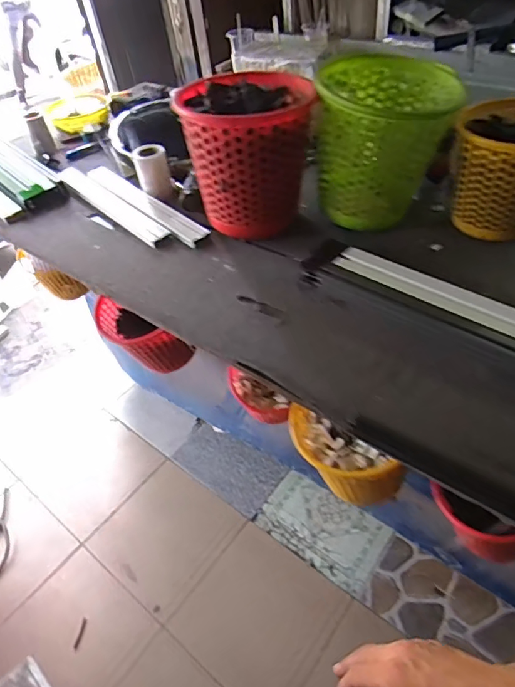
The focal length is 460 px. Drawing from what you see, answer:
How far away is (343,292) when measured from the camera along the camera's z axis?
31.59 inches

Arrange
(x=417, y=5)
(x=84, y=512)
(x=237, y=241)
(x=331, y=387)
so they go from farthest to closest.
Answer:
1. (x=417, y=5)
2. (x=84, y=512)
3. (x=237, y=241)
4. (x=331, y=387)

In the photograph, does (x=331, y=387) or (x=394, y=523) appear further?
(x=394, y=523)

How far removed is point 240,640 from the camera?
4.694ft

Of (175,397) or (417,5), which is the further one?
(417,5)

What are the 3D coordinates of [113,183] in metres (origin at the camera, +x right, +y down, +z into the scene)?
(-0.373, -0.415, 1.195)

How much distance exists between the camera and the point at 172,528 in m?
1.737

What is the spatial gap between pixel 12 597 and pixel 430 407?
1.685 meters

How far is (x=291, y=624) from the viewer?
1455 millimetres

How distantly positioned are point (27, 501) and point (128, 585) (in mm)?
616

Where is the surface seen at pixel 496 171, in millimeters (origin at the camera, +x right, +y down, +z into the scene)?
(408, -294, 787)

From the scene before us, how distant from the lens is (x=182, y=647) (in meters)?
1.429

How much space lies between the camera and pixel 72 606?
1.586m

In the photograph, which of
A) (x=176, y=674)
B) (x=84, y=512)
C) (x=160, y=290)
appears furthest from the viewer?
(x=84, y=512)

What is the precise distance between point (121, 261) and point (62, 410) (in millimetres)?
1535

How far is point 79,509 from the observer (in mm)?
1868

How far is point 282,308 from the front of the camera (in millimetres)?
806

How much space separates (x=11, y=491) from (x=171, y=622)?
3.047 feet

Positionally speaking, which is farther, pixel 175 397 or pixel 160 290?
pixel 175 397

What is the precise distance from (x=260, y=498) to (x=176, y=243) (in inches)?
45.84

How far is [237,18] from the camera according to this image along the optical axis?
2.292 metres

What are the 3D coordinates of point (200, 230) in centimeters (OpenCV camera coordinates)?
(-12.2, -24.1, 98.2)

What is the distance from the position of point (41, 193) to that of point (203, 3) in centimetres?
156.2
